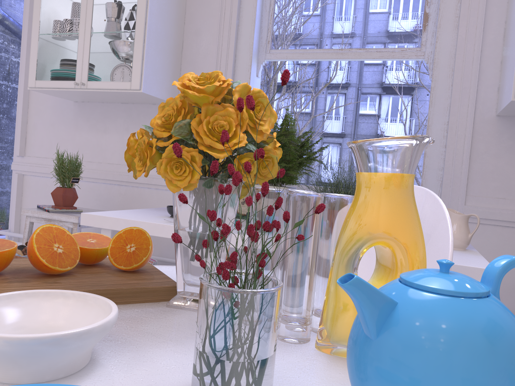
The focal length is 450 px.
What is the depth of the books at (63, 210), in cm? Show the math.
Endpoints: (37, 208), (82, 211)
True size ≈ 26.2 cm
Apparent size = √((82 − 37)² + (211 − 208)²) = 45 px
Distance from the camera = focal length × true size / apparent size = 450 × 26.2 / 45 = 262.0 cm
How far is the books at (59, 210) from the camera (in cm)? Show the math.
Endpoints: (37, 208), (82, 211)
True size ≈ 26.1 cm
Apparent size = √((82 − 37)² + (211 − 208)²) = 45 px
Distance from the camera = focal length × true size / apparent size = 450 × 26.1 / 45 = 261.0 cm
